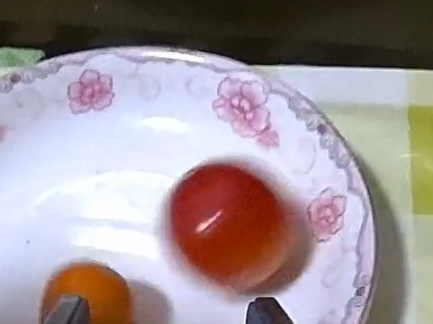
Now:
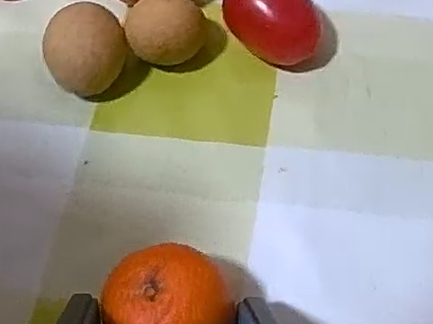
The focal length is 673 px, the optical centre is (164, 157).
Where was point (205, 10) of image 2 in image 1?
out of view
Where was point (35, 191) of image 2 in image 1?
out of view
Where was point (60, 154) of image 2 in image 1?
out of view
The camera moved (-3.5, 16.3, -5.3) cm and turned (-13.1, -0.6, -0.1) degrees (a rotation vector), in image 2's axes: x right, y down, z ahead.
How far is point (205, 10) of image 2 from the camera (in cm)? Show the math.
Match in image 1: out of view, so can't triangulate
Depth by eye ~ 23.2 cm
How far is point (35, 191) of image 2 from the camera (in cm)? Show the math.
Match in image 1: out of view, so can't triangulate
Depth by eye ~ 20.3 cm
